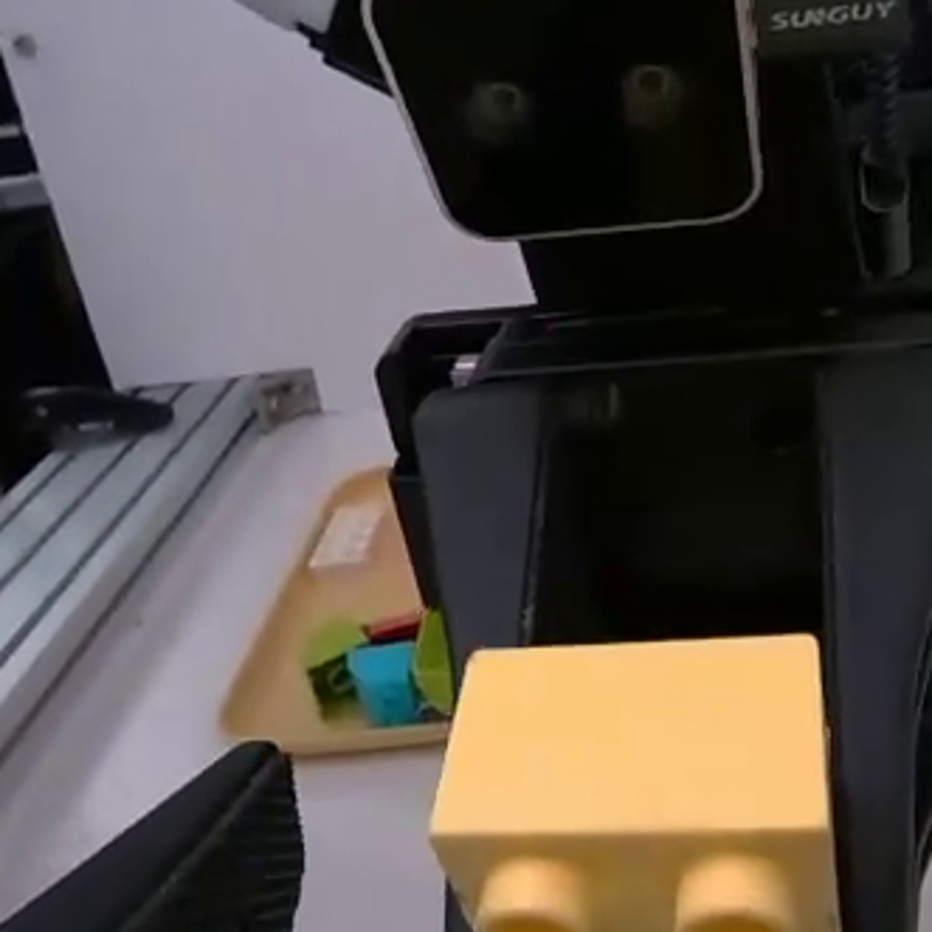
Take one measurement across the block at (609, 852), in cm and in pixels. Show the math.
Actual size ≈ 3.2 cm
Endpoints: (441, 862), (832, 841)
Size in the image = √((832 − 441)² + (862 − 841)²) = 392 px
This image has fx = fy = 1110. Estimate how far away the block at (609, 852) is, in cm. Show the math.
Distance = focal length × actual size ÷ size in the image = 1110 × 3.2 ÷ 392 = 9.1 cm
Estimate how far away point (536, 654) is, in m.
0.098
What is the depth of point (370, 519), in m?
0.683
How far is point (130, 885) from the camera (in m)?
0.067
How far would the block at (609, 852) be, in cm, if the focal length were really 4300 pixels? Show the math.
Distance = focal length × actual size ÷ size in the image = 4300 × 3.2 ÷ 392 = 35.1 cm
